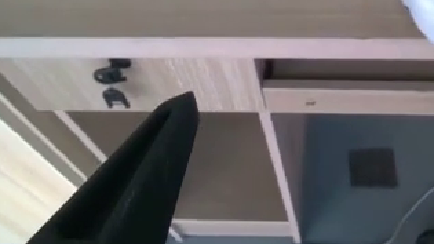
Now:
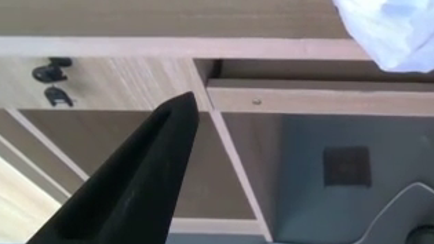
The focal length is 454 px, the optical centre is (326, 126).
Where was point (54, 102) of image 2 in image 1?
[111, 104]
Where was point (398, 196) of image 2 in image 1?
[426, 197]
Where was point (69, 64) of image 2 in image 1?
[128, 65]
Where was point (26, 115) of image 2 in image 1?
[73, 117]
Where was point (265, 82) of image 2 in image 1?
[320, 82]
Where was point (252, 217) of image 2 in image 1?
[285, 218]
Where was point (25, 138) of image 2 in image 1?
[69, 140]
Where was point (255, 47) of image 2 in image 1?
[322, 47]
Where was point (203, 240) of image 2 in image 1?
[231, 242]
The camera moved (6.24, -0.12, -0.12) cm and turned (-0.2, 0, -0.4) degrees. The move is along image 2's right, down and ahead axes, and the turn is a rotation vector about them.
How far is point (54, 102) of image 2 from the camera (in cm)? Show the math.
Same point in image 1: (111, 104)
Lens distortion: small
Without the rotation = (111, 104) rotated by (0.2, 0, 0.4) degrees = (111, 101)
Shift in x = 111 − 54 = 57 px
Pixels from centre = 111 − 326 = -215 px
Depth = (focal length × move right − pixels from centre × move ahead) ÷ shift = (454 × 6.24 − (-215) × (-0.12)) ÷ 57 = (2832.96 − 25.8) ÷ 57 = 2807.16 ÷ 57 = 49.2 cm
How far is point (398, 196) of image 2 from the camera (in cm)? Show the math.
Same point in image 1: (426, 197)
Lens distortion: small
Without the rotation = (426, 197) rotated by (0.2, 0, 0.4) degrees = (425, 196)
Shift in x = 425 − 398 = 27 px
Pixels from centre = 425 − 326 = 99 px
Depth = (focal length × move right − pixels from centre × move ahead) ÷ shift = (454 × 6.24 − 99 × (-0.12)) ÷ 27 = (2832.96 − (-11.88)) ÷ 27 = 2844.84 ÷ 27 = 105.4 cm
